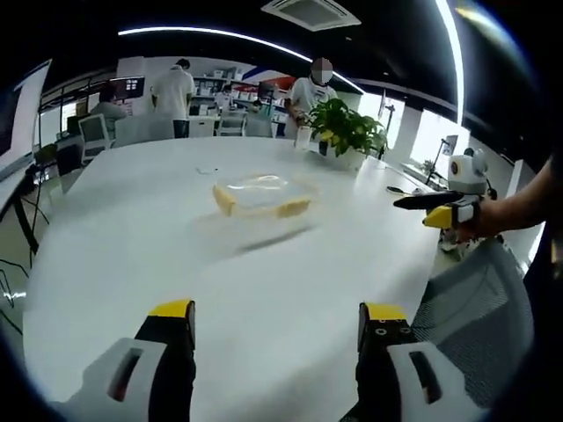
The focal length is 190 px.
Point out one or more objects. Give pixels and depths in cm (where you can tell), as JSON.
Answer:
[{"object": "white table", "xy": [176, 237], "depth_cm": 26.1}, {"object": "potted green plant", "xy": [347, 127], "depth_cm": 70.0}, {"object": "clear plastic food container", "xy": [262, 195]}]

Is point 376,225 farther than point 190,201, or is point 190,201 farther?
point 376,225

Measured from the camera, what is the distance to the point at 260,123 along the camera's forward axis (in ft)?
8.260

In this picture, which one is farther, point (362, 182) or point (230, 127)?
point (230, 127)

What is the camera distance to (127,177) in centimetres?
40.4

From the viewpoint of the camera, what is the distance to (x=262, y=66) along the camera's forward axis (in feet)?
15.469

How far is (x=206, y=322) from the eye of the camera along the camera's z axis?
0.164 m

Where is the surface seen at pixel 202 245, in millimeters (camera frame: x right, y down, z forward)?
(-114, 42, 260)

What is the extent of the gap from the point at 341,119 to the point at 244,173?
503 millimetres

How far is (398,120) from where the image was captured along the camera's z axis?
4342 millimetres

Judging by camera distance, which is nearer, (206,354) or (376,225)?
(206,354)

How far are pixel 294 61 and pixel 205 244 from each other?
6.419 meters

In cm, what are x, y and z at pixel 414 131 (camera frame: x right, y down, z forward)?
(408.5, -259.0, 404.6)

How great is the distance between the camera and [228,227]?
0.311 meters

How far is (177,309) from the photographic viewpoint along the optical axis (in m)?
0.086

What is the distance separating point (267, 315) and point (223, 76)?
685.8 centimetres

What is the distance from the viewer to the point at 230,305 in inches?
7.45

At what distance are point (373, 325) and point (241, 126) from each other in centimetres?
333.1
